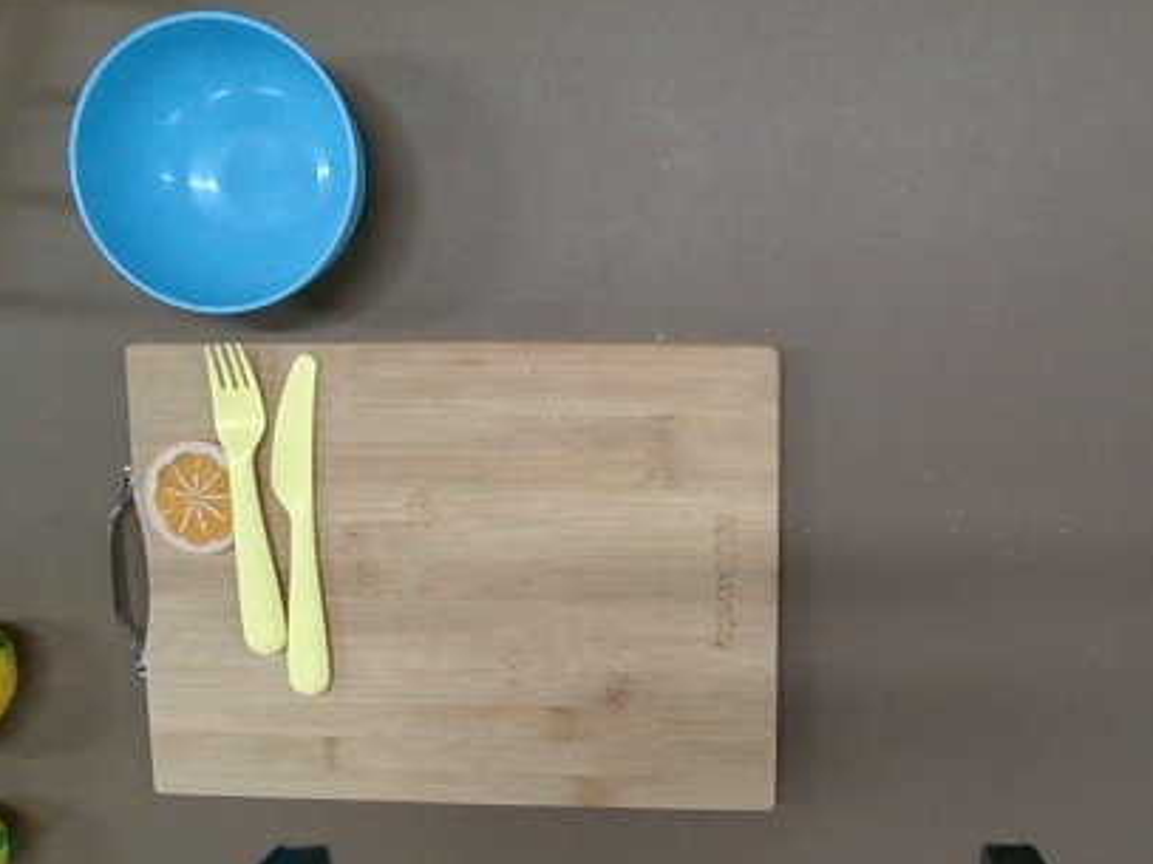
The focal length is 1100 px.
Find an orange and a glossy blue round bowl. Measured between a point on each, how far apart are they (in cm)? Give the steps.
Orange: pixel (188, 505), depth ≈ 55.8 cm
Glossy blue round bowl: pixel (219, 171), depth ≈ 54.0 cm
Offset across the image ≈ 16.8 cm
Depth offset = 55.8 − 54.0 = 1.8 cm
Distance = √(offset across the image² + depth offset²) = √(16.8² + 1.8²) = 16.9 cm
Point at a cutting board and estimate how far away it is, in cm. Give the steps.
Location: (545, 519)
Edge pixels: (148, 572), (777, 578)
Size in pixels = √((777 − 148)² + (578 − 572)²) = 629 px
Physical size ≈ 32.5 cm
Depth = focal length × physical size / size in pixels = 1100 × 32.5 / 629 = 56.8 cm
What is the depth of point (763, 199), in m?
0.543
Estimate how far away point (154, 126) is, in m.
0.522
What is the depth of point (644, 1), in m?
0.535
